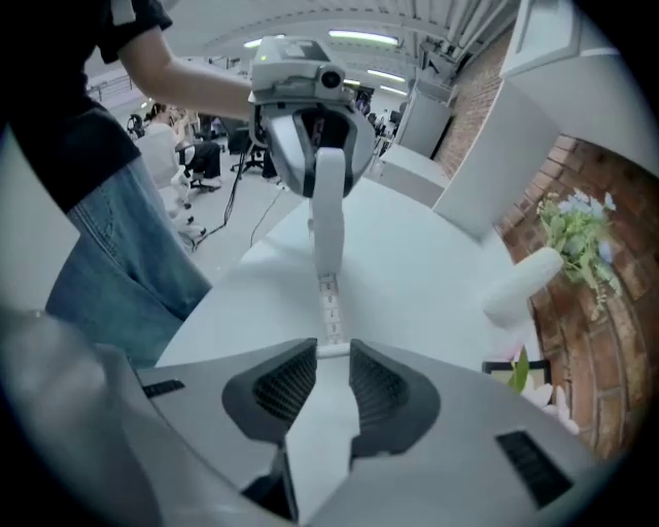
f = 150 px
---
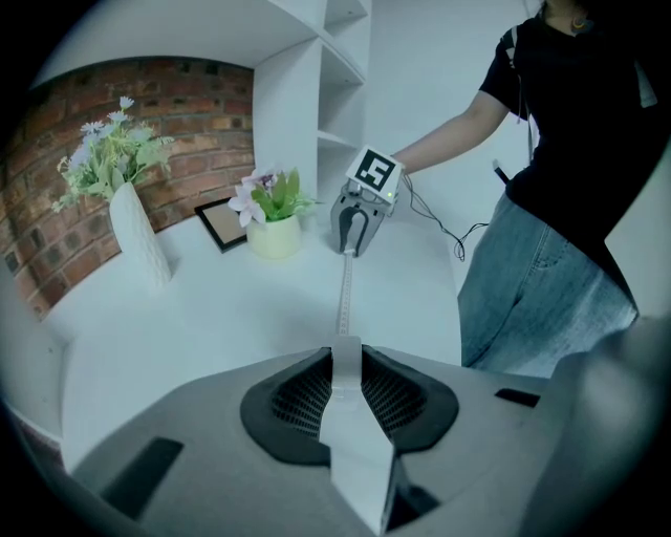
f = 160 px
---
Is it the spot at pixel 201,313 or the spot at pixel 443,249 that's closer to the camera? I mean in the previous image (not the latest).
the spot at pixel 201,313
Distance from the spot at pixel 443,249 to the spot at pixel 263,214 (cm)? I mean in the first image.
around 156.0 cm
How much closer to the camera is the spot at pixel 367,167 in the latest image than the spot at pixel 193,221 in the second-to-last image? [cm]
102.3 cm
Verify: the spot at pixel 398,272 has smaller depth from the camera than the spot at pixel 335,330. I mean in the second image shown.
no
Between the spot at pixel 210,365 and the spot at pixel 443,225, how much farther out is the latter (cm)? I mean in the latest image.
around 42.5 cm
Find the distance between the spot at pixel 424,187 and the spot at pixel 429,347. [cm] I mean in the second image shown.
around 57.8 cm
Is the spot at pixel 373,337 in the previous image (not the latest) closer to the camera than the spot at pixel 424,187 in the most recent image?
yes
